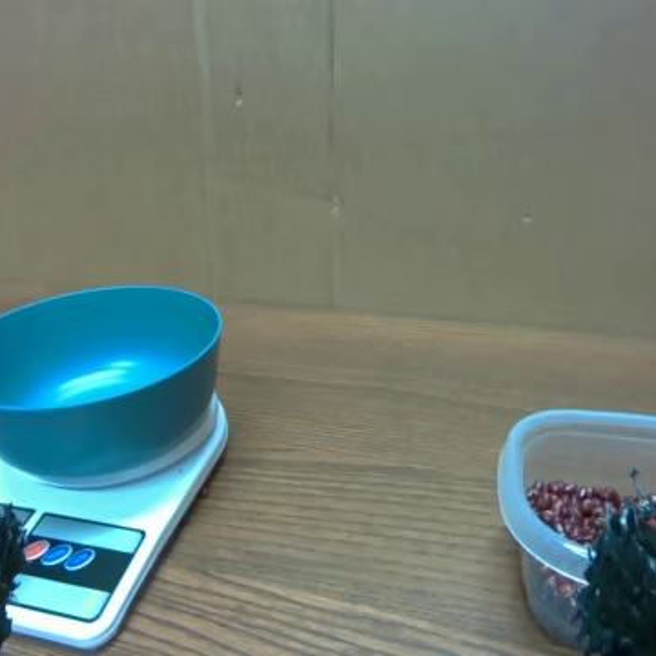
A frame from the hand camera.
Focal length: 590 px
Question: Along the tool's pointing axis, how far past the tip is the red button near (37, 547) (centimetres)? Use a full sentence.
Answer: The fingertips would draw even with the red button near (37, 547) after a forward move of 16.9 cm.

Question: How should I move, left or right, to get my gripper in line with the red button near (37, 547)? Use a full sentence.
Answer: To reach the red button near (37, 547), the hand has to go left.

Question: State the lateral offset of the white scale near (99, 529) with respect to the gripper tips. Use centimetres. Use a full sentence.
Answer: To line the gripper up with the white scale near (99, 529), it needs to move 12.0 cm to the left.

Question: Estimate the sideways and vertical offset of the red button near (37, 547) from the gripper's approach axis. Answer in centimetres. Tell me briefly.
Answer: Move 15.0 cm to the left and 17.3 cm down.

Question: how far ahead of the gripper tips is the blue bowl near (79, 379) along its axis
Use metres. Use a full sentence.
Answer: The remaining forward travel before the fingers are even with the blue bowl near (79, 379) is 0.305 m.

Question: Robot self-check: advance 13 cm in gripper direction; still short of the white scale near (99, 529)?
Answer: Yes

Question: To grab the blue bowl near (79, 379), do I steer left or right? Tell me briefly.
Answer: The blue bowl near (79, 379) lies to the gripper's left.

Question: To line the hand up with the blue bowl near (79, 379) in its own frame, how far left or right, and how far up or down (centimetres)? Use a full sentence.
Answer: It's 17.2 cm to the left and 14.5 cm down in the gripper's frame.

